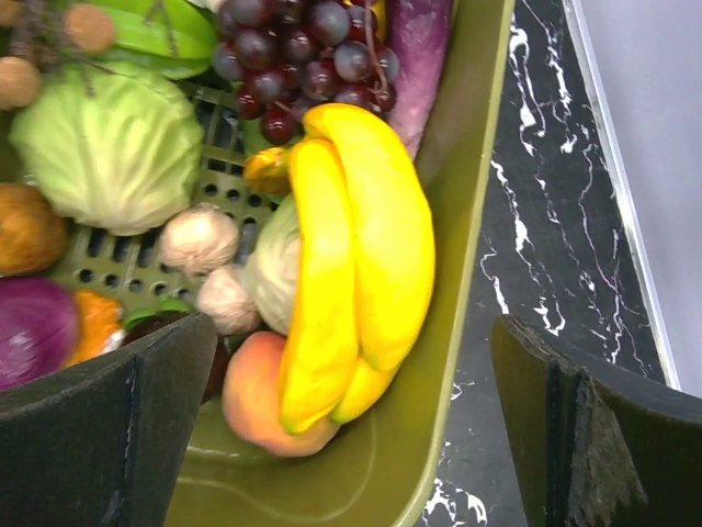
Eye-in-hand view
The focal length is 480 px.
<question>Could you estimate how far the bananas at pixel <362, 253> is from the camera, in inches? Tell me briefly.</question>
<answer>From the lens, the bananas at pixel <362, 253> is about 8.3 in away.</answer>
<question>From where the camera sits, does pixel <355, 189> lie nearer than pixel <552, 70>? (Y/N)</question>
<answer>Y</answer>
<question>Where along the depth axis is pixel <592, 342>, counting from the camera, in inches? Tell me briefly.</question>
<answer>Pixel <592, 342> is at a depth of 16.4 in.</answer>
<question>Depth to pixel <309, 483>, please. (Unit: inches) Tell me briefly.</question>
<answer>Seen from the camera, pixel <309, 483> lies at a depth of 10.6 in.</answer>
